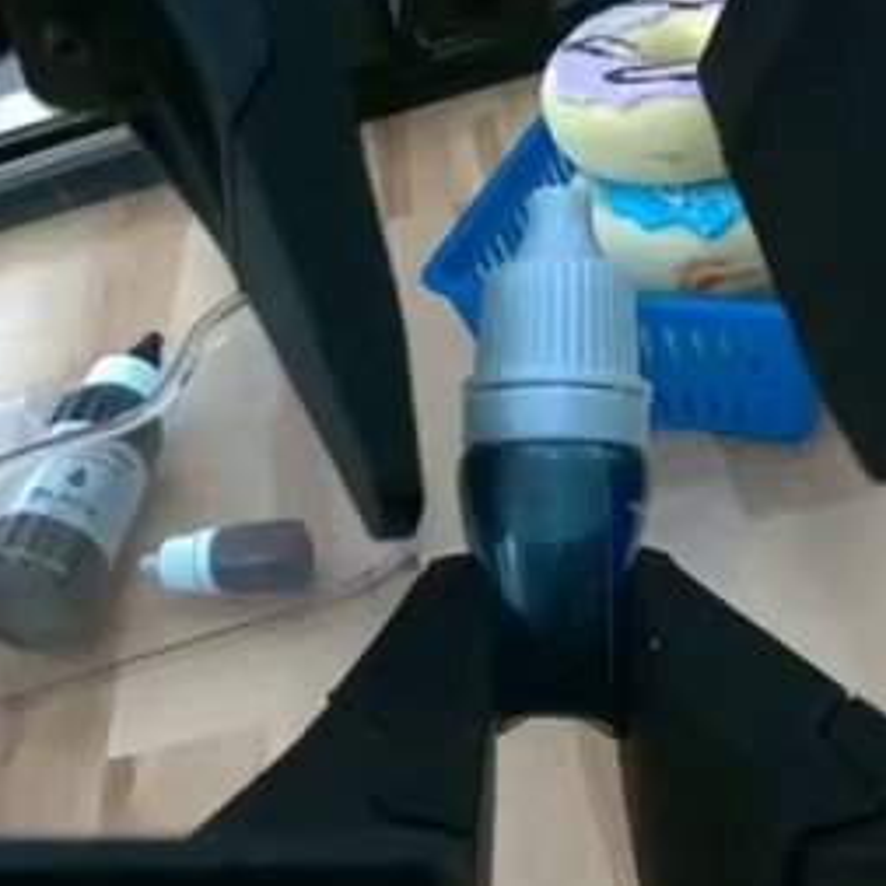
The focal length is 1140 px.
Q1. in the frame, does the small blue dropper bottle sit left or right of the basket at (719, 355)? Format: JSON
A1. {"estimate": "left"}

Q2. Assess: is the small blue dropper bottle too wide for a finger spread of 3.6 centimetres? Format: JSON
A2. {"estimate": false}

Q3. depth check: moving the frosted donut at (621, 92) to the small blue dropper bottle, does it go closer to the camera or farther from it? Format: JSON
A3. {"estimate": "closer"}

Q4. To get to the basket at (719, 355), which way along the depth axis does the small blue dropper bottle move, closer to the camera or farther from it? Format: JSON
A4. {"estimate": "farther"}

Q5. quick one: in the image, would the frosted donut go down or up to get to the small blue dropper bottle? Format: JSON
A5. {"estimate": "down"}

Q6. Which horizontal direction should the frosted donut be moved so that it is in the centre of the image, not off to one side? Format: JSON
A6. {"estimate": "left"}

